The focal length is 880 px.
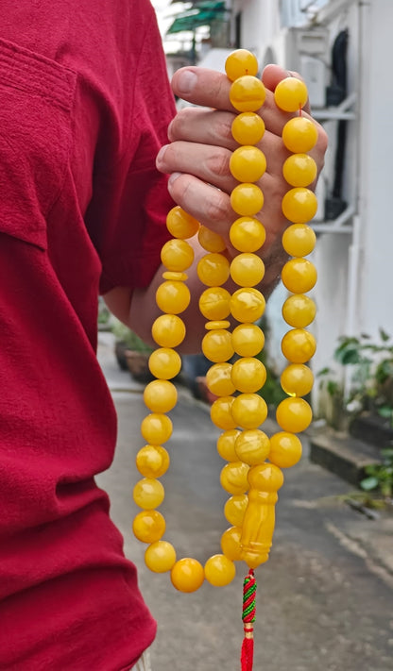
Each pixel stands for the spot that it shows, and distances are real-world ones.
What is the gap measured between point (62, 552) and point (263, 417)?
246mm

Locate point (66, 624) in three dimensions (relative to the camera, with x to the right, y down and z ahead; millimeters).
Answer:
(-130, 289, 882)

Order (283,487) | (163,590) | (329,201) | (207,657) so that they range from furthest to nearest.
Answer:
1. (329,201)
2. (283,487)
3. (163,590)
4. (207,657)

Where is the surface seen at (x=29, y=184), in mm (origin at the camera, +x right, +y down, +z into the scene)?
(-165, -149, 871)

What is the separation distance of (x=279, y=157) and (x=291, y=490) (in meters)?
4.67

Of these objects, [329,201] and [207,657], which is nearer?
[207,657]

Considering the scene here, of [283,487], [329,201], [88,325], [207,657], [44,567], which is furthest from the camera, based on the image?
[329,201]

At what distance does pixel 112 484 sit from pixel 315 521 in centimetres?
132

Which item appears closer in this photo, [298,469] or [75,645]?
[75,645]

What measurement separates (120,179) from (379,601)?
10.0 feet

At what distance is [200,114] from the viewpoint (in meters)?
0.91

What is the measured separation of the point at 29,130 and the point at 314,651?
2816 millimetres

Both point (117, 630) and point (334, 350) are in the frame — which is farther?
point (334, 350)

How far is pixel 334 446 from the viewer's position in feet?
19.2

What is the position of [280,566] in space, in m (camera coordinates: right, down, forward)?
(0.39, 1.07, 4.07)

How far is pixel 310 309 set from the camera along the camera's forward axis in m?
0.90

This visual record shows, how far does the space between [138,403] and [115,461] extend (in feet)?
9.01

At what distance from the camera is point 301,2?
7305 mm

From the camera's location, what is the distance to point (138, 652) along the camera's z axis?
3.11 feet

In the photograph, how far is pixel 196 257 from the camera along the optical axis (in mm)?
1101

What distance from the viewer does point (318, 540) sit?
4.43 metres

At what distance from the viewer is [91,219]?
109 cm

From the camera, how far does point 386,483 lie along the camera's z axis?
16.6ft
